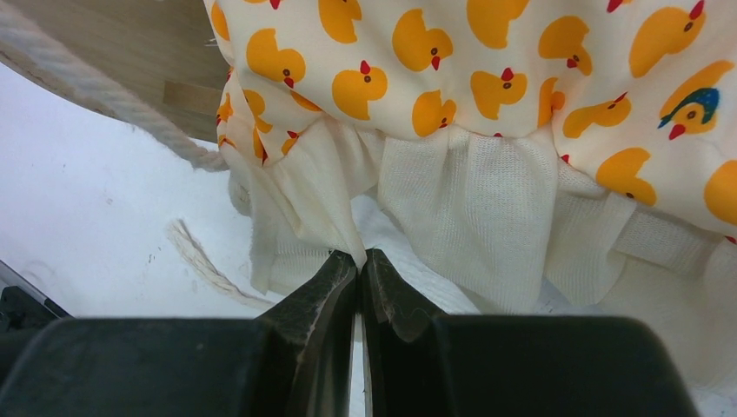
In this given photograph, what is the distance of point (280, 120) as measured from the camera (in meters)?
0.12

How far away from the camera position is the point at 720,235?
0.09 m

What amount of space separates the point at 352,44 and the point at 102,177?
40.2 centimetres

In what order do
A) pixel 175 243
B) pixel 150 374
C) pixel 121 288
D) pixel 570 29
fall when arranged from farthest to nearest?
pixel 121 288 → pixel 175 243 → pixel 570 29 → pixel 150 374

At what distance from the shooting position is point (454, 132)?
0.12 m

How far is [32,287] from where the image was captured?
438 millimetres

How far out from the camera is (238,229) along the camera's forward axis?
32.6cm

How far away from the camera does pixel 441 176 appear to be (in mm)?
125

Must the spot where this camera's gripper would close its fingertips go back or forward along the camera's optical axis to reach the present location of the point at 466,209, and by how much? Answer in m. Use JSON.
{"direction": "back", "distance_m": 0.024}

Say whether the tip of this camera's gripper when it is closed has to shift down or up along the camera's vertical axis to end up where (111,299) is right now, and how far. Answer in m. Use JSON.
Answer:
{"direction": "down", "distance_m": 0.076}

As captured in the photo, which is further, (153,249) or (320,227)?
(153,249)

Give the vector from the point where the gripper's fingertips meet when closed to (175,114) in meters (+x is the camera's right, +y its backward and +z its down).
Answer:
(-0.098, -0.050, -0.068)

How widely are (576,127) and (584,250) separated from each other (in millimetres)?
37

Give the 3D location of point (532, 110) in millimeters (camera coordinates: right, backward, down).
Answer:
(46, -103, -27)

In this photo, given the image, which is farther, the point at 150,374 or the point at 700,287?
the point at 700,287

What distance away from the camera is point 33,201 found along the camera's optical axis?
1.446 feet

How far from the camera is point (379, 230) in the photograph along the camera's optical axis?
251 mm

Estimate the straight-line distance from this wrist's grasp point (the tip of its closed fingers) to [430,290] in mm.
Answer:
118

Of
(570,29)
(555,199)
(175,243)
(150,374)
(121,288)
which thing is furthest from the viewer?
(121,288)

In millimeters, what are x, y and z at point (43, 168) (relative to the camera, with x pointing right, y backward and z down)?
(-375, -434, -47)

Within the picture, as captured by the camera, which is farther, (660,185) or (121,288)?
(121,288)

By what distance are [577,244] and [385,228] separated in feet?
0.47

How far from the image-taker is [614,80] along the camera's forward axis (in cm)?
8.9

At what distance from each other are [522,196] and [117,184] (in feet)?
1.34

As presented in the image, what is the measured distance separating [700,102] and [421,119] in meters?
0.06

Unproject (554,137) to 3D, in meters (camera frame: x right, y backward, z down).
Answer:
(0.055, -0.109, -0.020)

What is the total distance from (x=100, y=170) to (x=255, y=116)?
1.223 ft
